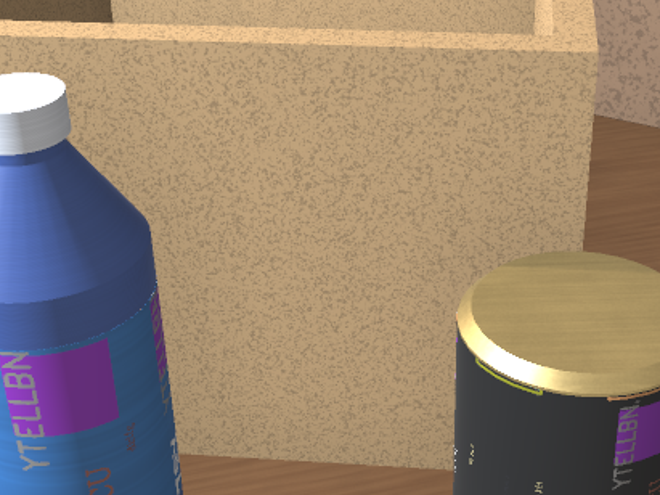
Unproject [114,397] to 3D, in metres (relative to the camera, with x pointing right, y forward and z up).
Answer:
(-0.067, 0.394, -0.047)

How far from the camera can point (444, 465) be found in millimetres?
471

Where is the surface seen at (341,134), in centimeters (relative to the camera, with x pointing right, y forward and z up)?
(0.4, 40.7, 3.7)

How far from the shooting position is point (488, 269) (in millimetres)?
425

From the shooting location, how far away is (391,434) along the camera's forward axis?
0.468m

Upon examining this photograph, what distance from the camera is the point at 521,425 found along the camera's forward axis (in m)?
0.351

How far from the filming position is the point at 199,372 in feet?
1.526

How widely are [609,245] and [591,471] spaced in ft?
0.910

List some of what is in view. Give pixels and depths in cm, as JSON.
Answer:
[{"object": "bottle", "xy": [55, 349], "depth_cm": 37.6}, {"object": "can", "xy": [572, 444], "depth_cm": 34.7}]

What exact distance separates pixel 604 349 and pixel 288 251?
0.420 ft

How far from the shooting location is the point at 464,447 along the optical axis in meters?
0.378

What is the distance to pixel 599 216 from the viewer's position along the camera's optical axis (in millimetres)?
638

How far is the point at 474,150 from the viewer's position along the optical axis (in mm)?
403
